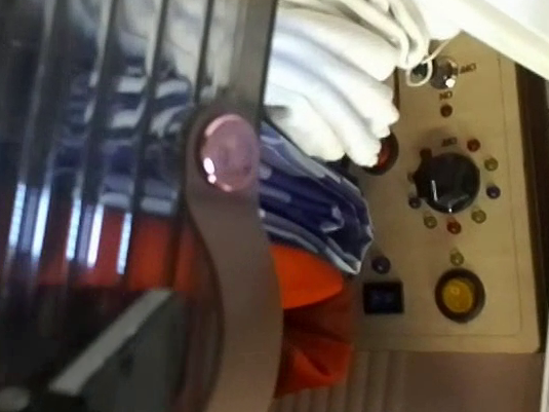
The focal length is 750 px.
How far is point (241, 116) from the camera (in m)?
0.16
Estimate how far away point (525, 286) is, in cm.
31.7
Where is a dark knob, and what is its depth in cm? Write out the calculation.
Location: (448, 171)
Endpoints: (415, 182), (479, 182)
Apparent size = 479 - 415 = 64 px
Real size ≈ 2.9 cm
Depth = focal length · real size / apparent size = 750 · 2.9 / 64 = 34.0 cm
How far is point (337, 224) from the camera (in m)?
0.34
